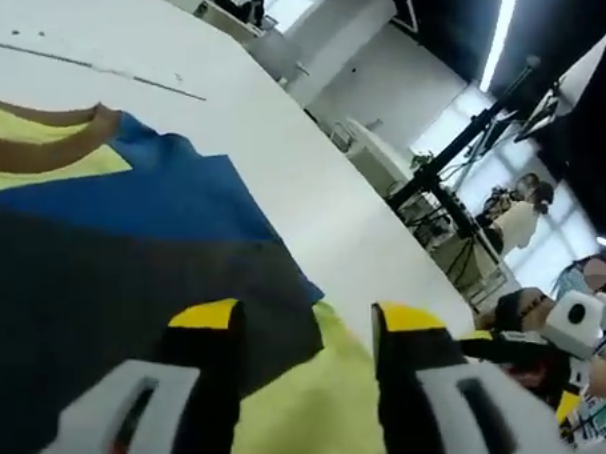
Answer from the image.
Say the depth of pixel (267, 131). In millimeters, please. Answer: Approximately 389 millimeters.
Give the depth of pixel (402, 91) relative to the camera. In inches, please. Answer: Pixel (402, 91) sits about 159.5 inches away.
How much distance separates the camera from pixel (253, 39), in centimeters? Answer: It's roughly 225.6 centimeters from the lens.
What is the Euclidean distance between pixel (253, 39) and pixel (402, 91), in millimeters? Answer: ~2840 millimeters
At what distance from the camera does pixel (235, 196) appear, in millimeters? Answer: Approximately 206 millimeters.
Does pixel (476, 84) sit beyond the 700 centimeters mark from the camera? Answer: No
